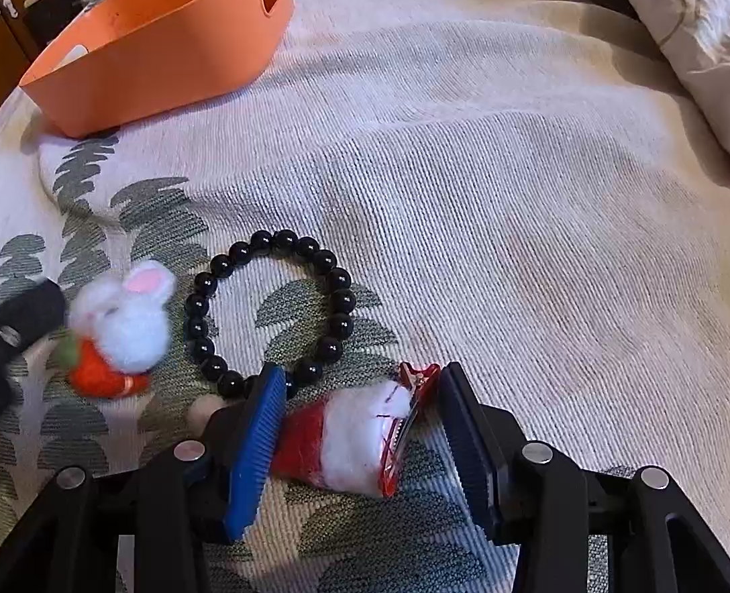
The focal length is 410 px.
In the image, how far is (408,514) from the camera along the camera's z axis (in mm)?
105

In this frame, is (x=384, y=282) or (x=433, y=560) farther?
(x=384, y=282)

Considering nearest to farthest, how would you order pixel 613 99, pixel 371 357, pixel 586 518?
pixel 586 518
pixel 371 357
pixel 613 99

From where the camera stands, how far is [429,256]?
15.2 cm

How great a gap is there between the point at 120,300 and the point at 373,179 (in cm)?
10.9

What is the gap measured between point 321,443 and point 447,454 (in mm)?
37

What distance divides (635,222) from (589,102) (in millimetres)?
73

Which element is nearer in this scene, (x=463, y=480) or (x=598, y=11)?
(x=463, y=480)

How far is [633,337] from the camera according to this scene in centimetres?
12.9

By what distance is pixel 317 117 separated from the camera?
7.60 inches

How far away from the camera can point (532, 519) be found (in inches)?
2.58

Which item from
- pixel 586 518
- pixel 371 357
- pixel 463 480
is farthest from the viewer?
pixel 371 357

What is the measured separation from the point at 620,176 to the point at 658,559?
162 millimetres

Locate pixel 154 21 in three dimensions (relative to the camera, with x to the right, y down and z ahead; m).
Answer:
(-0.106, -0.136, 0.155)

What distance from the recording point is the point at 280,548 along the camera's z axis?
102 mm

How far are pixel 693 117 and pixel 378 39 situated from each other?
0.648ft

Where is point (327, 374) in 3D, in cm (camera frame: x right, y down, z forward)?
(-1.2, 2.6, 13.4)

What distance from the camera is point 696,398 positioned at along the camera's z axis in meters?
0.11

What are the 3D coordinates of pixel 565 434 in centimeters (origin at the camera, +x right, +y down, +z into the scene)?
(6.3, 4.4, 11.5)

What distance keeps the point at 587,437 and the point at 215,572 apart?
0.402 ft

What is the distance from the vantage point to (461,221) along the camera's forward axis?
157mm

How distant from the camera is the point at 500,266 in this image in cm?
14.9
